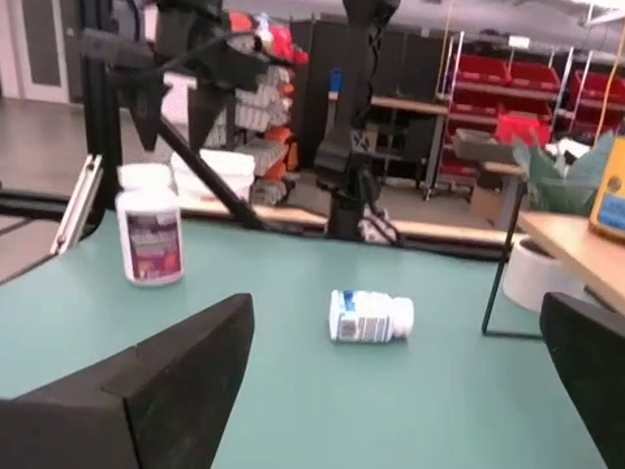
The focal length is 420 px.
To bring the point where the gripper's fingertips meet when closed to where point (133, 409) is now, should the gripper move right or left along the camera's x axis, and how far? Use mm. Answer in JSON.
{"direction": "left", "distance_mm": 47}

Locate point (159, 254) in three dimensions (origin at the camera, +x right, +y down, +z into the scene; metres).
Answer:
(-0.161, 0.022, 0.464)

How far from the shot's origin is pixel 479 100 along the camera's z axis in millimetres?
3593

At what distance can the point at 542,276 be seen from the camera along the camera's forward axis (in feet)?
1.61

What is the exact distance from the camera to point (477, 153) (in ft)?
7.44

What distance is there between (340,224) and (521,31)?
3.97 metres

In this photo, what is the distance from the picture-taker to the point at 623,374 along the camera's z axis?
7.1 cm

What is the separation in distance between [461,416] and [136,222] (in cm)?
36.4

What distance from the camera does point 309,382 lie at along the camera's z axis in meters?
0.37

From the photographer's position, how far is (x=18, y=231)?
256.7 centimetres

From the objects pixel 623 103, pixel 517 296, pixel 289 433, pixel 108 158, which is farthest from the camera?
pixel 623 103

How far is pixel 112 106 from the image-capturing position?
608 mm

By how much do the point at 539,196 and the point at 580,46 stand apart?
13.787ft

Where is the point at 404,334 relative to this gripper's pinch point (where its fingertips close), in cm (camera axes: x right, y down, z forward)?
(7.3, 8.4, 31.9)

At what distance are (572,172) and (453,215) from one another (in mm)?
2982

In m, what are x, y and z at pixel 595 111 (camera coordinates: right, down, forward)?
(2.503, -1.090, 3.445)

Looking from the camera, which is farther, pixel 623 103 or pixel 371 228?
pixel 623 103

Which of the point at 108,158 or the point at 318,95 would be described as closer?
the point at 108,158

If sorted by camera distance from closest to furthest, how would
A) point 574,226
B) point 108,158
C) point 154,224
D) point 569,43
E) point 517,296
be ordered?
1. point 574,226
2. point 154,224
3. point 517,296
4. point 108,158
5. point 569,43

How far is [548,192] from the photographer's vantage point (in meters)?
0.47

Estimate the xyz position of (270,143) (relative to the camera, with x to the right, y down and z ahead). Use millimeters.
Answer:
(-298, -661, 3120)

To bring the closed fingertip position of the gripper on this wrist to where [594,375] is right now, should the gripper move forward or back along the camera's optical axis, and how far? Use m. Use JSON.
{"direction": "back", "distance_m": 0.028}

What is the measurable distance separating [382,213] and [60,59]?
515.5 cm

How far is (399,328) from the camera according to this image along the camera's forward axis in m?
0.42

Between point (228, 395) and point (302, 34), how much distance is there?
403.4cm

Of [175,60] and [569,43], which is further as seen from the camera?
[569,43]

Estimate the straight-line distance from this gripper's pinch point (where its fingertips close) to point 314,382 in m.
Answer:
0.28
